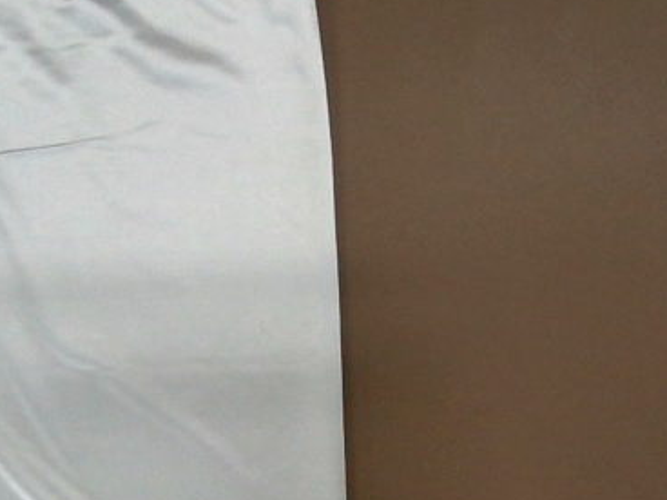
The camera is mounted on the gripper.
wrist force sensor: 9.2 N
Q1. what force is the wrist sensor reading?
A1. the wrist force sensor reads 9.2 N.

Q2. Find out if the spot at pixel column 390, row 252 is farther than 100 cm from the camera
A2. no

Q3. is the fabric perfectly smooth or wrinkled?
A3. a bit wrinkled

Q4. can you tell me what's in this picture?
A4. a shiny silvery-white cloth with some creases covers the left side, next to a plain brown surface on the right.

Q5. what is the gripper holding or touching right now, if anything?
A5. no gripper is visible in the photo, so i can't see it holding or touching anything.

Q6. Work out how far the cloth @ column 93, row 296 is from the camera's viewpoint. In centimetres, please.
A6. It's 63.6 cm away.

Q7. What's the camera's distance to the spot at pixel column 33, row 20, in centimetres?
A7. About 61.8 cm from the camera.

